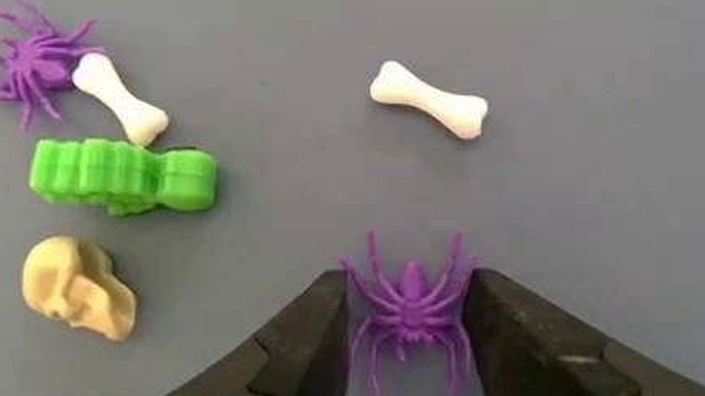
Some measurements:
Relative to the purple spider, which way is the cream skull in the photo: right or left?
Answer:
left
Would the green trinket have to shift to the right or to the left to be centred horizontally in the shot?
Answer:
right
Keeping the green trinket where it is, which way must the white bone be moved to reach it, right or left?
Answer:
left
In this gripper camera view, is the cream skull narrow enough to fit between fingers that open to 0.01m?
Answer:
no
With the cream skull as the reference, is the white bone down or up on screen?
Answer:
up
